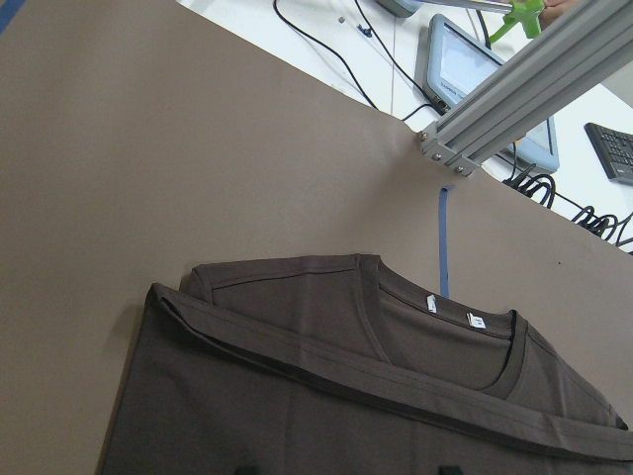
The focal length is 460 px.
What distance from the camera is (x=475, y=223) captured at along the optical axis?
1.617ft

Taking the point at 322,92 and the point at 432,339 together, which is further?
the point at 322,92

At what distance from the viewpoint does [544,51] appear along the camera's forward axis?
0.38m

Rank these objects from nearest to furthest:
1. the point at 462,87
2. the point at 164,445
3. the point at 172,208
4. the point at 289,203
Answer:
the point at 164,445 → the point at 172,208 → the point at 289,203 → the point at 462,87

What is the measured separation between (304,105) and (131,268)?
9.00 inches

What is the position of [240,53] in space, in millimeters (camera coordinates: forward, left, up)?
(418, 69, 169)

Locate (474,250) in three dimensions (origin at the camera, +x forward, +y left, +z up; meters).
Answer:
(0.473, -0.162, -0.011)

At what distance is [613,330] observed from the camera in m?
0.55

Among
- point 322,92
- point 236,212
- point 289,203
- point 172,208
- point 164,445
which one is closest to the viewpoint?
point 164,445

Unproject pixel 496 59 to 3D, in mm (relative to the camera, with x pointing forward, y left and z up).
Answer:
(863, -336, 339)

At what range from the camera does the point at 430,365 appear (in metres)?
0.38

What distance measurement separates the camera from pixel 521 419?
1.307 ft

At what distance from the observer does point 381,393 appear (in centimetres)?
34.2

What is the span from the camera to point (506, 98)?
41.8cm

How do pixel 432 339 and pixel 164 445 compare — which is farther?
pixel 432 339

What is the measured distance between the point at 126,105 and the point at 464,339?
1.112 feet

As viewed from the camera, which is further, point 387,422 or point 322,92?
point 322,92

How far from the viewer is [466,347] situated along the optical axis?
1.347ft

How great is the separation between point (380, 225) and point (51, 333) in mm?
271

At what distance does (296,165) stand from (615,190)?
34.45 inches

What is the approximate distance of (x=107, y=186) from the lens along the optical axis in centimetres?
30.4

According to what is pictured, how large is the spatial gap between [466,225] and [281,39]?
14.05 inches

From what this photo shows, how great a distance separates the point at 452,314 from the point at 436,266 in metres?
0.05
